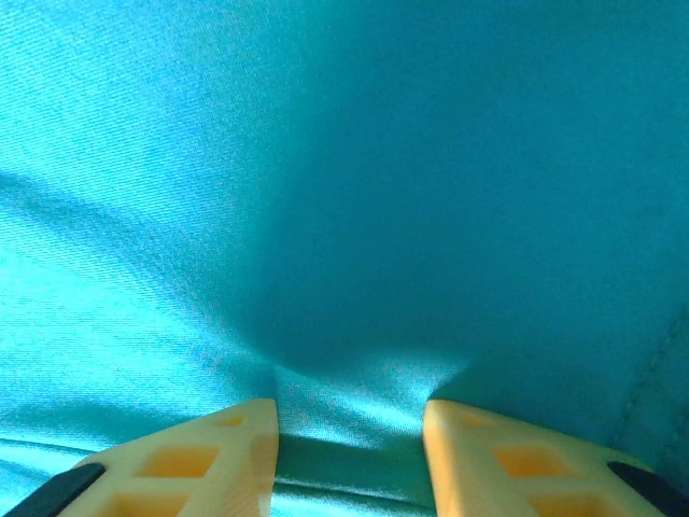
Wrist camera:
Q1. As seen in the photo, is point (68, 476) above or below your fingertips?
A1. Below

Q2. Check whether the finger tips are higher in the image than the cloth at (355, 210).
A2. No

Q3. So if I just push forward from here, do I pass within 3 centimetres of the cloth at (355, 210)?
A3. No

